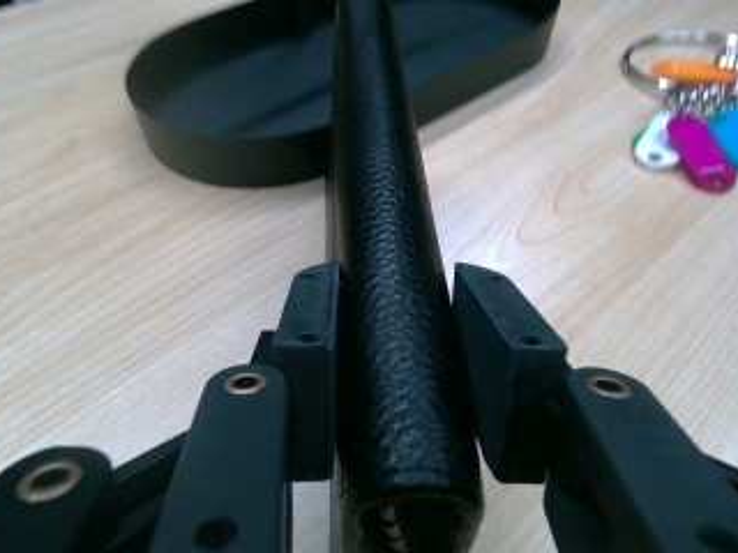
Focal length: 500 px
Q1. Tell me the depth offset from the long black leather wallet at [383, 197] to the point at [614, 206].
(A) 6.0 centimeters
(B) 11.8 centimeters
A1. B

Q2. Say which is more distant from the camera: the point at [206, 369] or the black oval tray at [229, 148].
(A) the black oval tray at [229, 148]
(B) the point at [206, 369]
A2. A

Q3. How far apart are the point at [669, 72] and the point at [614, 206] in real space, point to point?
(A) 7.2 centimeters
(B) 13.9 centimeters
(C) 3.7 centimeters
(D) 1.9 centimeters
A3. B

Q4. Tell me the distance from the viewpoint to the point at [280, 81].
(A) 32.2 centimeters
(B) 69.5 centimeters
A4. A

Q5. Estimate the real-world distance between the long black leather wallet at [383, 197] and the black oval tray at [229, 148].
(A) 28.6 centimeters
(B) 13.3 centimeters
(C) 2.9 centimeters
(D) 6.2 centimeters
A5. B

Q6. please estimate depth for the point at [669, 72]
(A) 31.8 centimeters
(B) 16.6 centimeters
A6. A

Q7. what is distance between the point at [610, 390] and the point at [280, 81]
(A) 226.6 centimeters
(B) 59.2 centimeters
(C) 115.8 centimeters
(D) 30.2 centimeters
A7. D

Q8. The point at [563, 413] is how far from the camera?
(A) 7.0 centimeters
(B) 22.2 centimeters
(C) 4.0 centimeters
(D) 12.5 centimeters
A8. A

